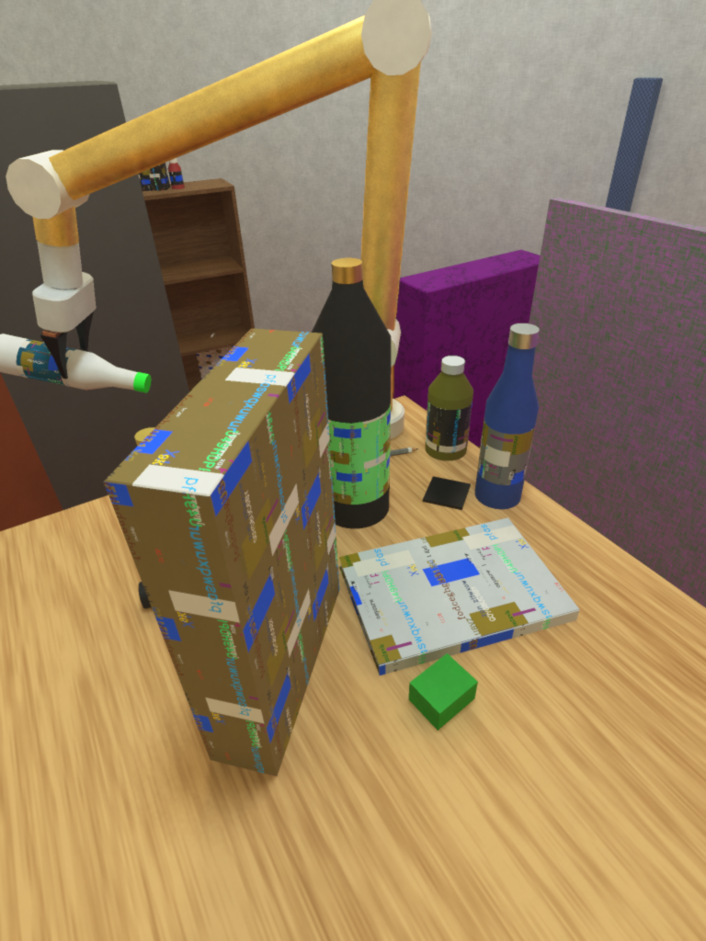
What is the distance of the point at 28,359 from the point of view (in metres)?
0.850

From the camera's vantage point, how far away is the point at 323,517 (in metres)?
0.501

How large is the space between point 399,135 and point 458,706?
592 millimetres

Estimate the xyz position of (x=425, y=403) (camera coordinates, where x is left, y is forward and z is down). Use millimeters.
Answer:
(-268, 2057, -248)

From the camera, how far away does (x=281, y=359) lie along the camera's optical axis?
0.394 metres

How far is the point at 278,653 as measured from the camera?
0.417 m

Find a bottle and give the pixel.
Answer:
[449, 412]

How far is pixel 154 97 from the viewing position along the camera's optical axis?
2.831m

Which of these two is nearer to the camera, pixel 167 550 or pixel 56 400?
pixel 167 550

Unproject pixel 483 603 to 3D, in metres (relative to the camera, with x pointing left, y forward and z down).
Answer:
(-0.135, 0.569, 0.137)

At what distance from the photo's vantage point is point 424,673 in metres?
0.495

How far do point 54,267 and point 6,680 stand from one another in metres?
0.534

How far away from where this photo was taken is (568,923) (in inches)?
14.68

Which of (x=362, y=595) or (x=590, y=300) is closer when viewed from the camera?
(x=362, y=595)

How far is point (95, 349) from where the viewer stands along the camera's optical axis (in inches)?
63.02

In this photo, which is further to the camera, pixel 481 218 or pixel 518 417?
pixel 481 218

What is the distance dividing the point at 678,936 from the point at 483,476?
451mm

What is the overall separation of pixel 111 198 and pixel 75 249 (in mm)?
820
